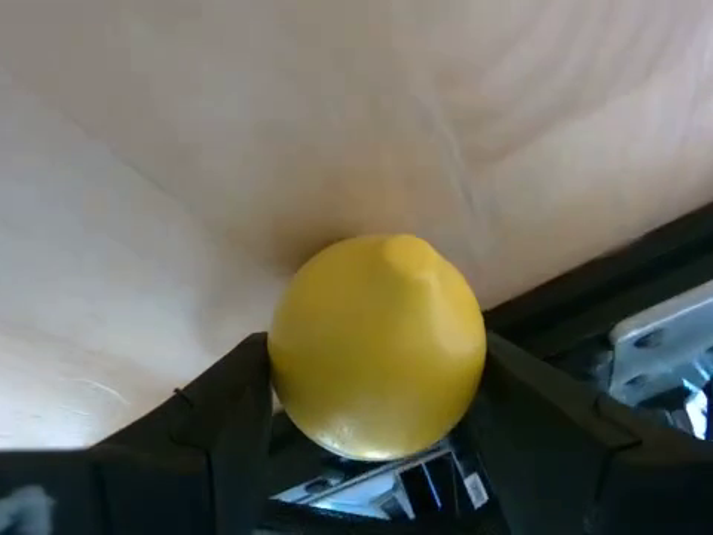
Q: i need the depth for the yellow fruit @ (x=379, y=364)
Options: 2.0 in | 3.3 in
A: 3.3 in
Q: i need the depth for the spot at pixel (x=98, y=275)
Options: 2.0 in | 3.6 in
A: 3.6 in
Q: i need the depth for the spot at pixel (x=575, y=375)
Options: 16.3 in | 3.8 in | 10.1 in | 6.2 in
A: 6.2 in
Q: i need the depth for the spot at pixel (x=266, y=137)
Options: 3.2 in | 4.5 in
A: 3.2 in
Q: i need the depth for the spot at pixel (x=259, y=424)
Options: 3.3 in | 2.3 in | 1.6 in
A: 3.3 in
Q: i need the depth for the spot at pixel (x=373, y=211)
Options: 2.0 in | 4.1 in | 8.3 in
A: 4.1 in
